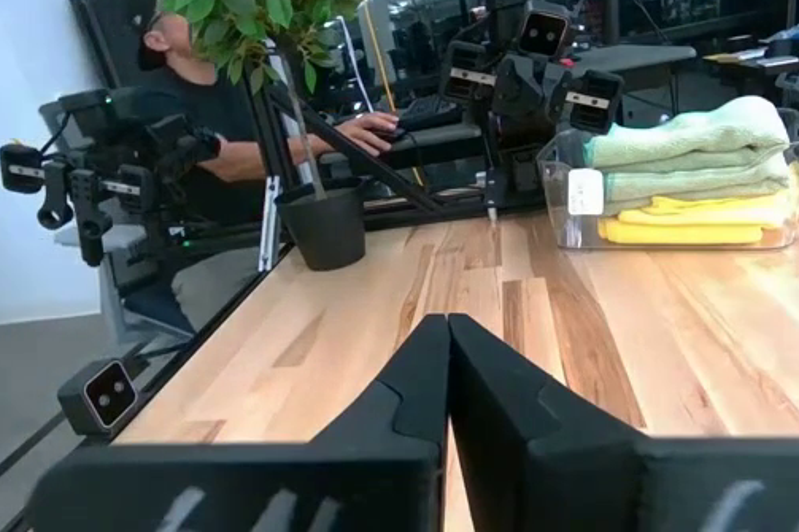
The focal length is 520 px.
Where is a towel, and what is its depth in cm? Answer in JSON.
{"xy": [739, 127], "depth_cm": 49.9}
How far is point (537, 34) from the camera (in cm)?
57.2
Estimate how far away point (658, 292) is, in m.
0.478
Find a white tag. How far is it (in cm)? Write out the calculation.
Position in the image: (585, 177)
Edges: (585, 169), (585, 213)
Span in pixels = 213 - 169 = 44 px
Physical span ≈ 4.8 cm
Depth = focal length · physical span / span in pixels = 520 · 4.8 / 44 = 56.7 cm
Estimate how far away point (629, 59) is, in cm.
107.8
